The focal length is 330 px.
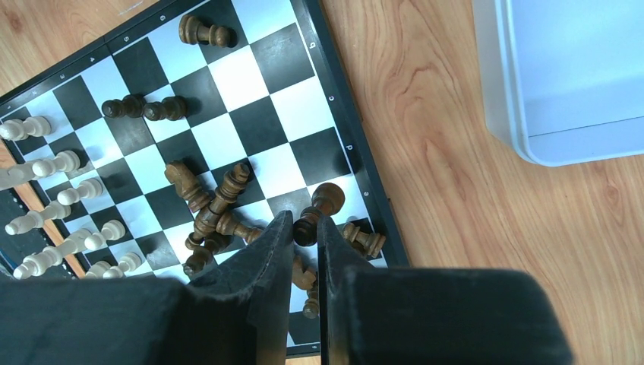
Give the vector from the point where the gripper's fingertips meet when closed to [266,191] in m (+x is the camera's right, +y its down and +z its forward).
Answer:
(-0.030, -0.011, 0.076)

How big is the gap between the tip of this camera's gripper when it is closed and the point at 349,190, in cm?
6.8

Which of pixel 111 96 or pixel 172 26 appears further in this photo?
pixel 111 96

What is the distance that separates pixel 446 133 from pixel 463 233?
70 millimetres

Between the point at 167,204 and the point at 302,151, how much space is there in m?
0.118

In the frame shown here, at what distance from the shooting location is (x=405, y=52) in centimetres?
19.2

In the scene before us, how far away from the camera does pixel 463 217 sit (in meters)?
0.217

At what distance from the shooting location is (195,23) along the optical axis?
188 mm

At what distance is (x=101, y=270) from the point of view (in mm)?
277

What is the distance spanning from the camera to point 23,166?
0.251 m

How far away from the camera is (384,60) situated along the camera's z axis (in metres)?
0.196

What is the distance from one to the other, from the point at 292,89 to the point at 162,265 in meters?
0.185

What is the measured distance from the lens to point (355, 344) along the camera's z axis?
0.031 m

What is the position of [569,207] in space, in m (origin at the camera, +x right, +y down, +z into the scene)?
(0.156, 0.017, 0.200)

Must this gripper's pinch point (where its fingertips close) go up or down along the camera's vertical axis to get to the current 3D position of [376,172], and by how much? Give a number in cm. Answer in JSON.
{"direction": "up", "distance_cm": 2.3}

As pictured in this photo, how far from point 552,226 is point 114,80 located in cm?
30.8

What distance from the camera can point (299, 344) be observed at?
0.266 metres

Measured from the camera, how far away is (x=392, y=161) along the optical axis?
0.707ft

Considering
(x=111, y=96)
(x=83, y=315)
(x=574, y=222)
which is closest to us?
(x=83, y=315)

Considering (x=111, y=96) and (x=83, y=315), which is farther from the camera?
(x=111, y=96)

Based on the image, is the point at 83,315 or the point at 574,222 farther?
the point at 574,222

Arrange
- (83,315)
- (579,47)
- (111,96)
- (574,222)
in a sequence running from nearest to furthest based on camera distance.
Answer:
(83,315)
(579,47)
(574,222)
(111,96)

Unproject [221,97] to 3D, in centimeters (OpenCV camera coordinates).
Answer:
(-6.3, -5.4, 21.0)

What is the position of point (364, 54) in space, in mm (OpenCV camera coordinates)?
(28, -77, 198)

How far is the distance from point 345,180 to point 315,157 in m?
0.024

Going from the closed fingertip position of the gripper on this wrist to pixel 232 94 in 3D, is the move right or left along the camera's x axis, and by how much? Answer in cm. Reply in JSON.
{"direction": "left", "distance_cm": 4.9}

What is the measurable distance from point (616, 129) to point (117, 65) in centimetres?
29.8
